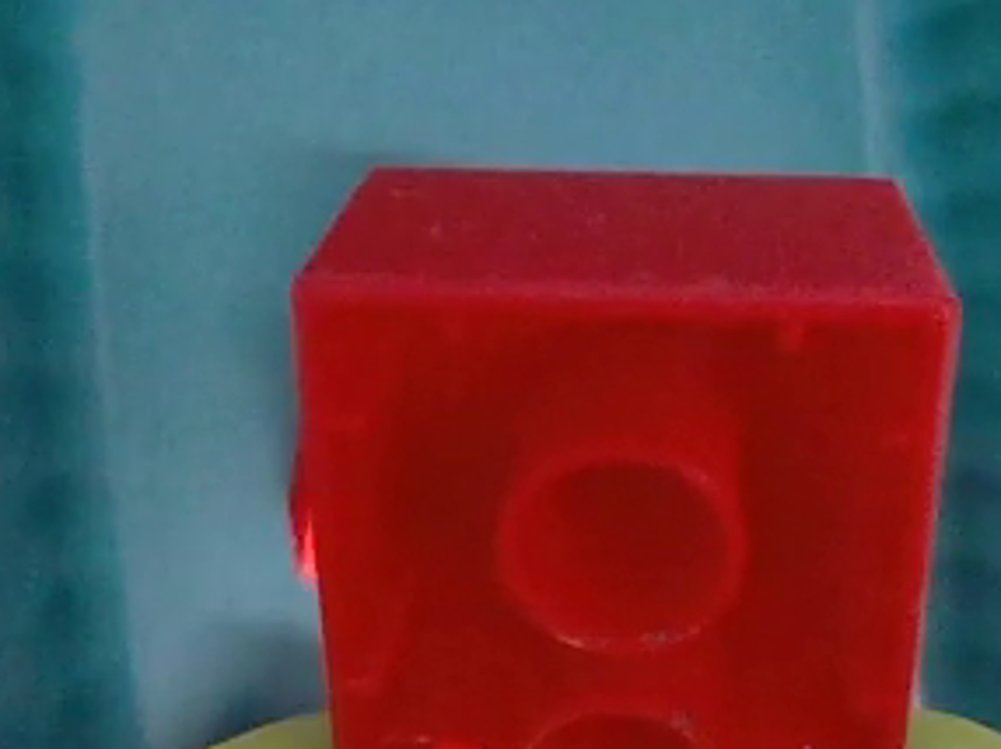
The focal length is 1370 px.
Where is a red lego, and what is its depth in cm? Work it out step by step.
Pixel: (624, 418)
Edge pixels: (327, 654), (915, 654)
Size in the image = 915 - 327 = 588 px
Real size ≈ 3.1 cm
Distance = focal length × real size / size in the image = 1370 × 3.1 / 588 = 7.2 cm
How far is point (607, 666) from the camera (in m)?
0.073
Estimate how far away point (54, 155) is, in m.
0.195
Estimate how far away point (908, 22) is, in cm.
23.1
